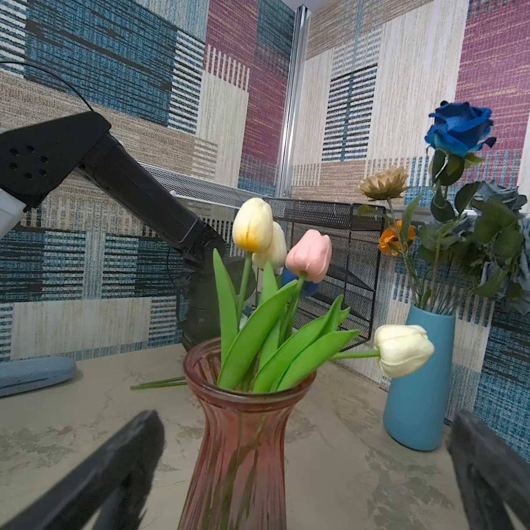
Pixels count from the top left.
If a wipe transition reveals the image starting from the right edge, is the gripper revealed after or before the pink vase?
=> before
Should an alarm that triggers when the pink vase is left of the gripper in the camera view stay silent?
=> no
